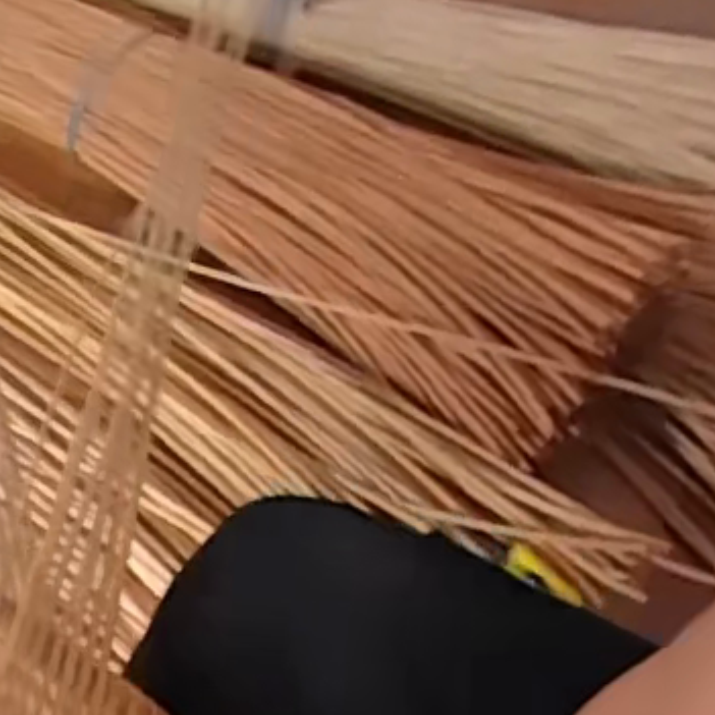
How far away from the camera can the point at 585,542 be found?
92.5 centimetres

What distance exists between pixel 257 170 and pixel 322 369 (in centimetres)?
23.5

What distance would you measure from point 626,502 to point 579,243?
9.48 inches

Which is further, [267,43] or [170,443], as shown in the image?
[267,43]

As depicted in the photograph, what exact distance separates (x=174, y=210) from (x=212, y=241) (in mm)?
62

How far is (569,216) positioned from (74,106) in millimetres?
536

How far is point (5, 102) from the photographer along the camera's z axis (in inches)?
51.19

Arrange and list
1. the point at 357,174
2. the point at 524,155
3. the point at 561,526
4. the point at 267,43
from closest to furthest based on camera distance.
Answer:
the point at 561,526, the point at 357,174, the point at 524,155, the point at 267,43

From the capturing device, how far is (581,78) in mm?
1325

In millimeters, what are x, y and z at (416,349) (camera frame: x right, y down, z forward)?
(51, -7, 1021)

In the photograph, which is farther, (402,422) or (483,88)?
(483,88)

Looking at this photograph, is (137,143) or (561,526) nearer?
(561,526)

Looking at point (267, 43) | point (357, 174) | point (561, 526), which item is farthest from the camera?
point (267, 43)

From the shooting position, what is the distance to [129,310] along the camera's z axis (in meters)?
1.053

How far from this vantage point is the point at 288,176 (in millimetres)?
1138

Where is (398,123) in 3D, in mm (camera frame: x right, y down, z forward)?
(41, -240, 1207)

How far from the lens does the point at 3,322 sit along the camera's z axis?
42.94 inches

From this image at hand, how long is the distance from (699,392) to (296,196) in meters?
0.429

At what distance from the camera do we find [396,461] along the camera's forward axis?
990 millimetres

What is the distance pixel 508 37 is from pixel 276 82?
30.4 centimetres

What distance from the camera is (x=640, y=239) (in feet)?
3.406

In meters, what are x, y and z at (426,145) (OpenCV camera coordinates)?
(0.069, -0.212, 1.178)

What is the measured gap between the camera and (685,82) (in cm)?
131.3
